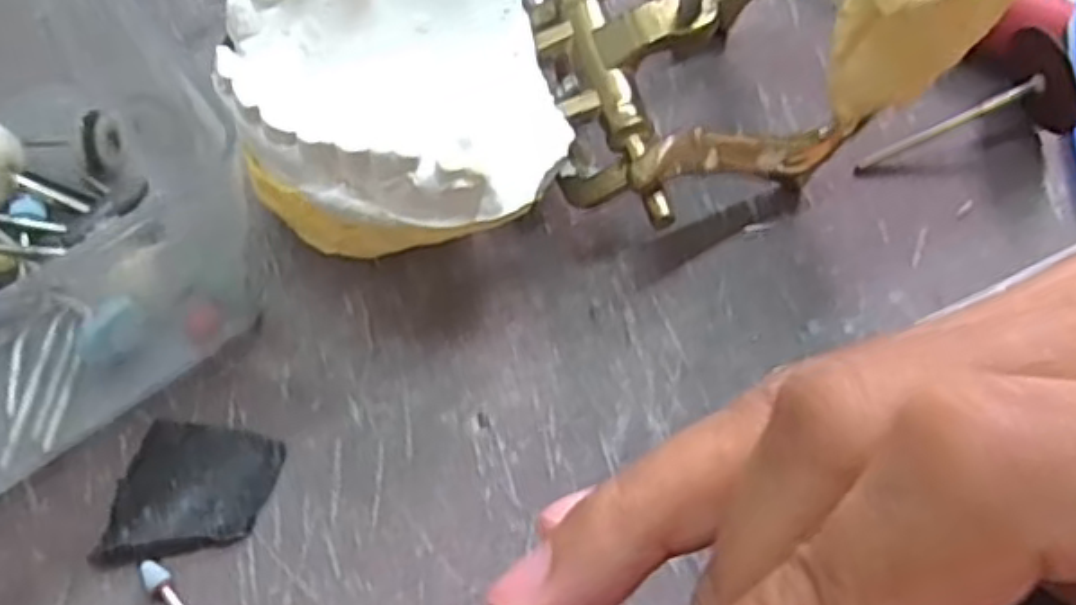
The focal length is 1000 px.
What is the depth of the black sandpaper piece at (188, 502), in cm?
19.3
